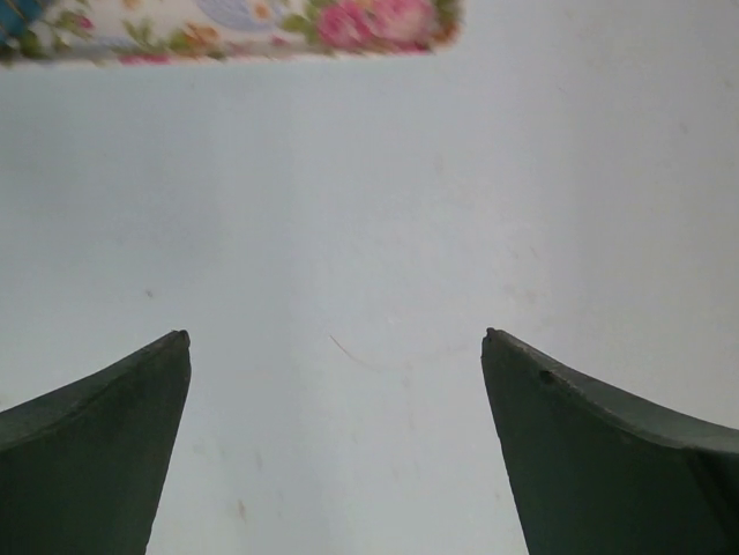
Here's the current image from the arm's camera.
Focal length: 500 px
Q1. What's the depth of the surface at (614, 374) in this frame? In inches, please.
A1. The depth is 14.1 inches.

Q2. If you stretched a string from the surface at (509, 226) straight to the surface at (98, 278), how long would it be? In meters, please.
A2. My estimate is 0.221 meters.

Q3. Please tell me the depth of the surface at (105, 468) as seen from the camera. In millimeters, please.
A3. It's roughly 93 millimeters from the lens.

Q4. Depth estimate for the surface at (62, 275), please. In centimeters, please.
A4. 20.8 centimeters from the camera.

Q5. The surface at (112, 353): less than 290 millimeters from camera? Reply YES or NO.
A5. YES

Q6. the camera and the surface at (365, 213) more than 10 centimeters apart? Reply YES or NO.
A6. YES

